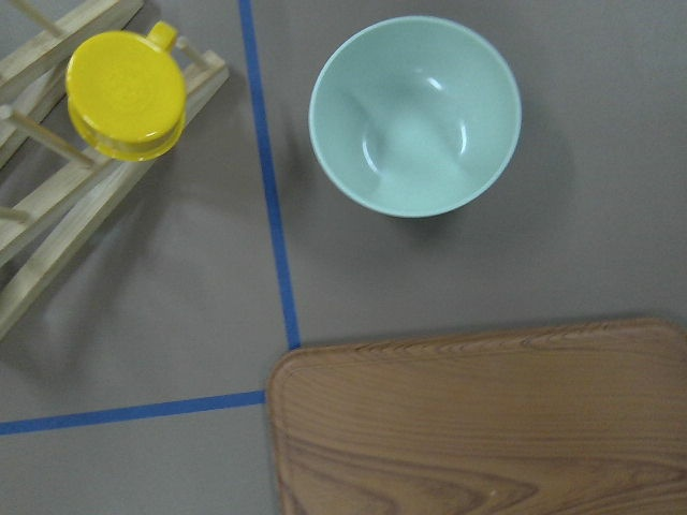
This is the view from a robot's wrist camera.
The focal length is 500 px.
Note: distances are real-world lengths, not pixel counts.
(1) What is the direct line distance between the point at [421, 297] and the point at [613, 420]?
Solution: roughly 15.0 cm
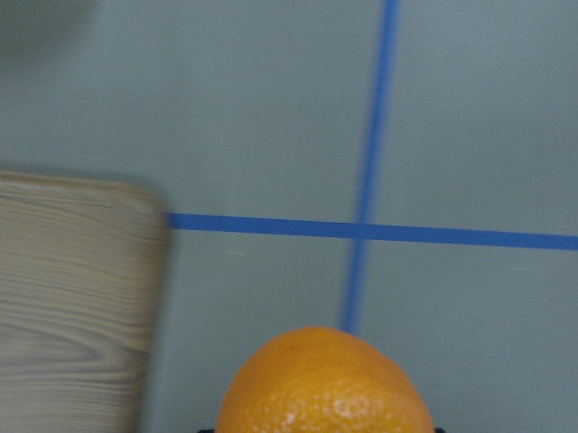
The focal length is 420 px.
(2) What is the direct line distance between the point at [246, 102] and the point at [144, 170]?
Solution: roughly 7.5 cm
